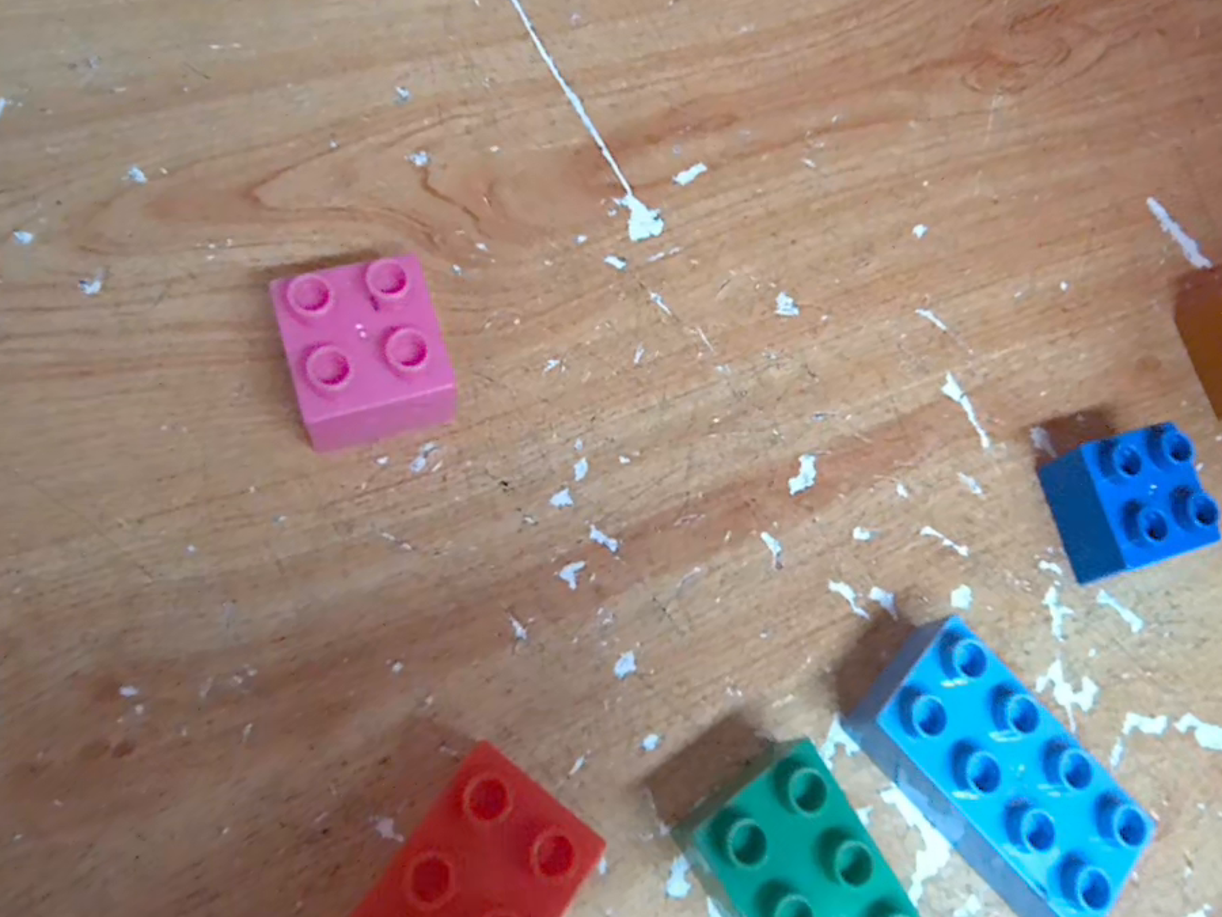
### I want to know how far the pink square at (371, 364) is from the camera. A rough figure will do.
About 20 cm from the camera.

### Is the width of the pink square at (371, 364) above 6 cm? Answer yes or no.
No.

